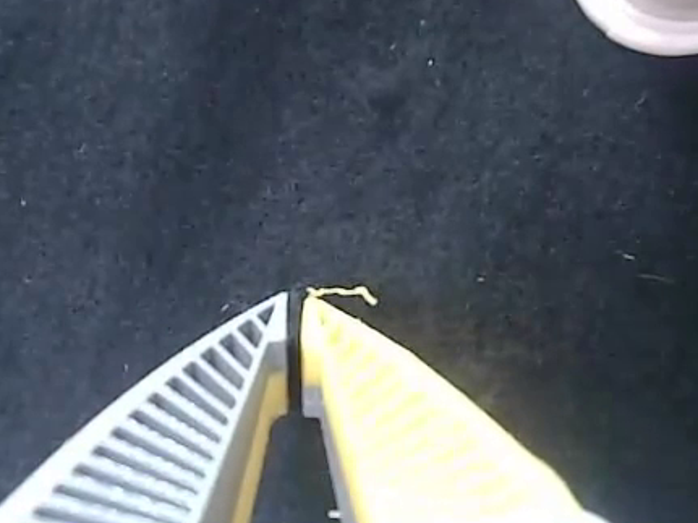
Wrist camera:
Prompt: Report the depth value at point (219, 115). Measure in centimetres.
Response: 14.3 centimetres

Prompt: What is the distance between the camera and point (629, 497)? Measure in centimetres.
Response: 13.9 centimetres

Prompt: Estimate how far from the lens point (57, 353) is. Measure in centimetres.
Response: 14.5 centimetres

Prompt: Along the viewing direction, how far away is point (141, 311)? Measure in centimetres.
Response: 14.4 centimetres

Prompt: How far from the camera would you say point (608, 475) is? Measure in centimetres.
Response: 13.9 centimetres

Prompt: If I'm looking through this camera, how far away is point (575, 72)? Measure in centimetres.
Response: 13.9 centimetres

